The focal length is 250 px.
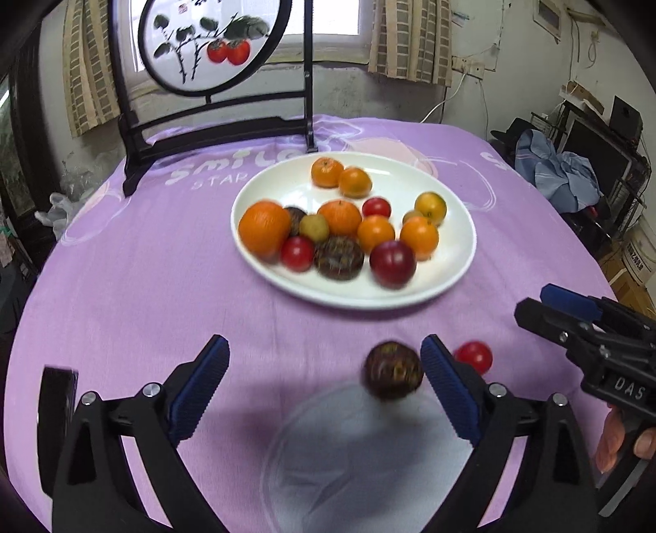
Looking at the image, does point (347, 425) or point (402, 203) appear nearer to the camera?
point (347, 425)

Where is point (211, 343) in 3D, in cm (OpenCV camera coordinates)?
(-5.0, 3.3, 10.1)

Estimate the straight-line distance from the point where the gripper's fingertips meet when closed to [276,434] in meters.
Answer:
0.08

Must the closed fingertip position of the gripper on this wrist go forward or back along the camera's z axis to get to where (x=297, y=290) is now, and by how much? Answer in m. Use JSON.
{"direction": "forward", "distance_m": 0.043}

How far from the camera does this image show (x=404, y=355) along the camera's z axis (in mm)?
157

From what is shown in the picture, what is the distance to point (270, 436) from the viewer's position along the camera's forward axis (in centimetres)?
13.9

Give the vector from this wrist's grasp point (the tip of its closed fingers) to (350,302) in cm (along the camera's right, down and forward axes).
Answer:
(1.8, -1.3, 3.7)

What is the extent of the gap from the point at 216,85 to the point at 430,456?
51.8 centimetres

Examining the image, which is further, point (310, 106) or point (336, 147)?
point (336, 147)

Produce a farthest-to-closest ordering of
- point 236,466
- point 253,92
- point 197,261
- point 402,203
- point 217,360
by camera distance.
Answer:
point 253,92 → point 402,203 → point 197,261 → point 236,466 → point 217,360

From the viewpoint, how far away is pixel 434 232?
8.40 inches

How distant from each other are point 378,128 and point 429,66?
56.2 cm

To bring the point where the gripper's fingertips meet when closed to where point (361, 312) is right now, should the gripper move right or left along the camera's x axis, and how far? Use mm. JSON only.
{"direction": "right", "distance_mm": 31}

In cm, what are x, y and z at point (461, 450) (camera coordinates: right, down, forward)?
(9.8, 12.9, 12.6)

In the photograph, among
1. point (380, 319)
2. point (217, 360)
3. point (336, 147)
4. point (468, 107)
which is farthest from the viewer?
point (468, 107)

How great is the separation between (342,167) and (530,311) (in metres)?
0.27

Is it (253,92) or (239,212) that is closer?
(239,212)

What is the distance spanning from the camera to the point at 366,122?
47.3cm

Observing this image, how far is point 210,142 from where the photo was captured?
37.7 cm

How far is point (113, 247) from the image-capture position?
0.802 feet

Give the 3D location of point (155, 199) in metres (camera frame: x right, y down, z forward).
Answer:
(-0.253, -0.105, 0.306)

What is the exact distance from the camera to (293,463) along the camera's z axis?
12.7cm

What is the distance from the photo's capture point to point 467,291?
217 mm

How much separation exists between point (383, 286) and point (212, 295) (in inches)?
5.92

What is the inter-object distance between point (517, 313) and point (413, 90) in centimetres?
110.0

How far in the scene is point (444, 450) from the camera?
12.8cm

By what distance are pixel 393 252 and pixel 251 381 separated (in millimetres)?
143
